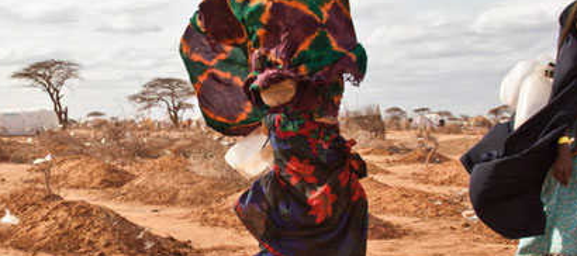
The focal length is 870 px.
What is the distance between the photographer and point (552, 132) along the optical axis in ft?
14.7

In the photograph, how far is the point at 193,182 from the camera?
1141 centimetres

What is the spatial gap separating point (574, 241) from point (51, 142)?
54.7 ft

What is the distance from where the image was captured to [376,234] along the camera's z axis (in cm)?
838

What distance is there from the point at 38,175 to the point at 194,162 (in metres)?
3.02

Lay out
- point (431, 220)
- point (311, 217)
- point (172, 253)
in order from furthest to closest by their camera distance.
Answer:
point (431, 220), point (172, 253), point (311, 217)

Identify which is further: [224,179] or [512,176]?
[224,179]

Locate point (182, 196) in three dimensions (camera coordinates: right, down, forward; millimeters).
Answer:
(-1357, 871, 11029)

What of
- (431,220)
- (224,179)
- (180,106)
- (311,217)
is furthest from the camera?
(180,106)

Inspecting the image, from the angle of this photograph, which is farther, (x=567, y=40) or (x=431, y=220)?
(x=431, y=220)

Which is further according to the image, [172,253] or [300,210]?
[172,253]

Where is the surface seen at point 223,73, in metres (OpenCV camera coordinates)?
(-0.37, -0.31, 4.91)

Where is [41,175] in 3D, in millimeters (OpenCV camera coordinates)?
(-4244, 810, 14734)

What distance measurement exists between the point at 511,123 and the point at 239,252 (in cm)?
333

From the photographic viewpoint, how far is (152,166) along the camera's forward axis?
14.3 metres

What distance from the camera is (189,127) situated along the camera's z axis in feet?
117

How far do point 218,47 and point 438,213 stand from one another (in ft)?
17.9

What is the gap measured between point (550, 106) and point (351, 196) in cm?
112

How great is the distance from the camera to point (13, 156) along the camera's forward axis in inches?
733

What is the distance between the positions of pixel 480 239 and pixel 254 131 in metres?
4.08

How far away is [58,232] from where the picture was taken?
7222 millimetres

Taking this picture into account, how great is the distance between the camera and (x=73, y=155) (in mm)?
17506

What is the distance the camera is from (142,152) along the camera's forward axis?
756 inches
